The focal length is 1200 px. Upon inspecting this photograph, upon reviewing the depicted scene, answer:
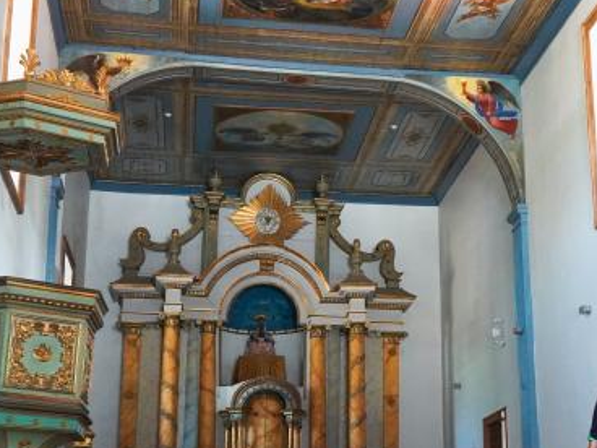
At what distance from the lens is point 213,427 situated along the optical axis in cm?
1823

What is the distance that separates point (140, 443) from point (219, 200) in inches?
157

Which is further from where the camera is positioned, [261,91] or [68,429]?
[261,91]

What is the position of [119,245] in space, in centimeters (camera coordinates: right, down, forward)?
(-283, 35, 1950)

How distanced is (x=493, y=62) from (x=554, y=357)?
12.7 feet

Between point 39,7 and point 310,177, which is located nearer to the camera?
point 39,7

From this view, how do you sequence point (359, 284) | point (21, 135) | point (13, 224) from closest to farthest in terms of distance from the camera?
point (21, 135) → point (13, 224) → point (359, 284)

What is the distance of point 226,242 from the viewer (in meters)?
19.5

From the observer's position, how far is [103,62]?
1444cm

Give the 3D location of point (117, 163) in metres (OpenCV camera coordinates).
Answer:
(-2.79, -0.94, 19.09)

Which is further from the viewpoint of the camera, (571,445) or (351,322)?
(351,322)

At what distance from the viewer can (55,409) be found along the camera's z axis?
8.10 metres

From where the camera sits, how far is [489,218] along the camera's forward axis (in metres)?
16.8

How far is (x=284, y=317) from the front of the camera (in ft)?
64.3

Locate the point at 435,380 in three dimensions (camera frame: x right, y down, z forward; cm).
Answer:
(223, 255, 1944)

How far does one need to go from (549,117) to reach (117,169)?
8.07 meters

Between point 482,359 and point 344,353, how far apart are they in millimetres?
2676

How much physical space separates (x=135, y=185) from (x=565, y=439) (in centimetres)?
948

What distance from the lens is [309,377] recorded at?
18714mm

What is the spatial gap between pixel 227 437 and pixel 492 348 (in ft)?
14.4

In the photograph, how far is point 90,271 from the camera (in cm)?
1919

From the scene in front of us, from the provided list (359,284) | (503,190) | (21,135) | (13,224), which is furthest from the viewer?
(359,284)

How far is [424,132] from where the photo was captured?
17.9 m
